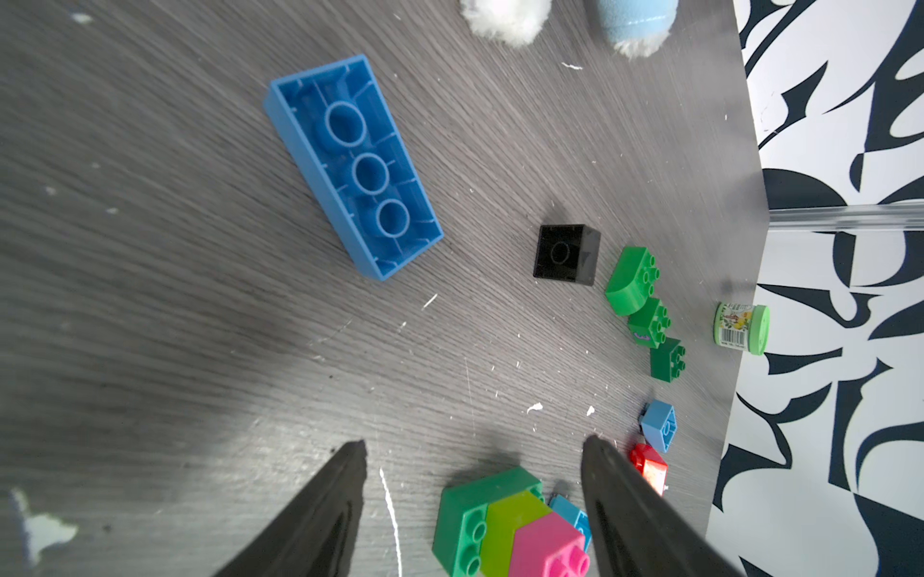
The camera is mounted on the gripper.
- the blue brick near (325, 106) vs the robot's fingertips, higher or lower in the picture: higher
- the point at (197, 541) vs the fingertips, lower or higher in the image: lower
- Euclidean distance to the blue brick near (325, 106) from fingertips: 11 centimetres
